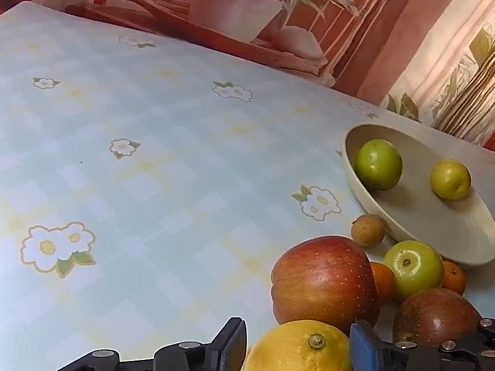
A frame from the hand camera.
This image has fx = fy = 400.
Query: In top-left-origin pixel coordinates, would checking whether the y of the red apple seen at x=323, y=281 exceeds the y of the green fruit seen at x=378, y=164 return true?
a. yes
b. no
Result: a. yes
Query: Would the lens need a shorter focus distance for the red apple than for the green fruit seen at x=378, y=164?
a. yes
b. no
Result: a. yes
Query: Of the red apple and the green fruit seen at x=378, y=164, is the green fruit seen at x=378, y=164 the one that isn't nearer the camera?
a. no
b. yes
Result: b. yes
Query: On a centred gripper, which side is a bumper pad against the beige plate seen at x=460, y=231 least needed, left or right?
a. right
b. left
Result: b. left
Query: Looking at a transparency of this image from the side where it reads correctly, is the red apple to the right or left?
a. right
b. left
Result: a. right
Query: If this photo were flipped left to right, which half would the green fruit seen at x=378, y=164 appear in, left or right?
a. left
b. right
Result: a. left
